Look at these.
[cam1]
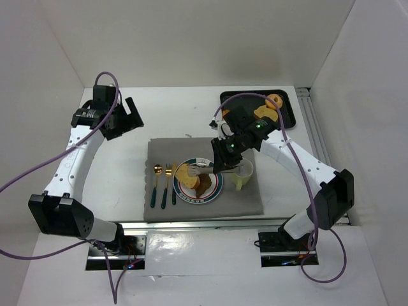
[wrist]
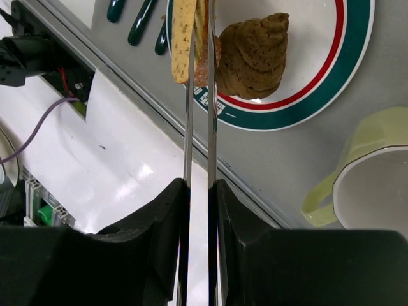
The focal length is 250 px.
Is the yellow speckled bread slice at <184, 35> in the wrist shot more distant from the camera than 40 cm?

No

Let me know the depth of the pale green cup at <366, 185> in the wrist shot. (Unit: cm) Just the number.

18.8

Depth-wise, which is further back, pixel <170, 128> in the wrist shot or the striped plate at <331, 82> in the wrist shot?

pixel <170, 128> in the wrist shot

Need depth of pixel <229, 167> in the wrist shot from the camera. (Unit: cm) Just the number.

34.7

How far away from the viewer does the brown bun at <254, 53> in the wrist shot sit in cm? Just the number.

20.2

